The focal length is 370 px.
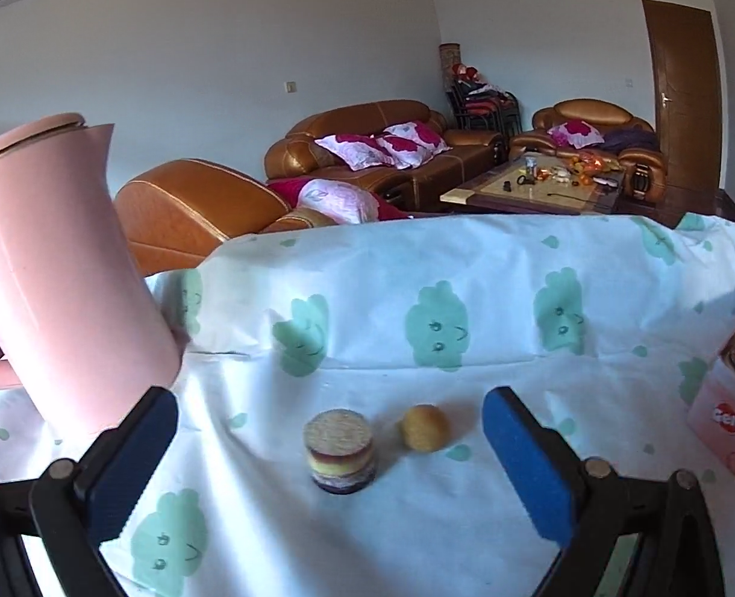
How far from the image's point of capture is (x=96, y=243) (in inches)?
7.38

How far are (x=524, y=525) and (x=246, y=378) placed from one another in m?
0.19

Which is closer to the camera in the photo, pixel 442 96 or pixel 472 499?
pixel 472 499

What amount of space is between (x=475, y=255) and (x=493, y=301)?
0.04 m

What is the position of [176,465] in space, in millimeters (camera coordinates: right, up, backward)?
(-107, -98, -176)

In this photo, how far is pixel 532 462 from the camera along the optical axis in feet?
0.25

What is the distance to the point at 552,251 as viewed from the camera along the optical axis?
24.7cm

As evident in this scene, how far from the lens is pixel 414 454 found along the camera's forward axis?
183 mm

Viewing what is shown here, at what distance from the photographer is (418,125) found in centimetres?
289.3

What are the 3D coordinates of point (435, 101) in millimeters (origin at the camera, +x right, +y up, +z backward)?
(836, 2259, -3794)

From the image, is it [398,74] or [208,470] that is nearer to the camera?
[208,470]

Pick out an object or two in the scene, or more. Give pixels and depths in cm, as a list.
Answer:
- tall pink plastic kettle [50, 283]: 16.2 cm
- small round yellow-brown fruit [425, 428]: 17.6 cm

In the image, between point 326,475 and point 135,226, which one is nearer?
point 326,475

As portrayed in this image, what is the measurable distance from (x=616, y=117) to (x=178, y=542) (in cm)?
414.1

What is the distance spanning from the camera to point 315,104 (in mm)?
2641

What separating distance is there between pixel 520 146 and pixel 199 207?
3.09 metres

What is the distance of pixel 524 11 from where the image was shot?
2.94 meters

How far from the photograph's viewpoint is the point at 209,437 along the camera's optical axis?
19.2 cm
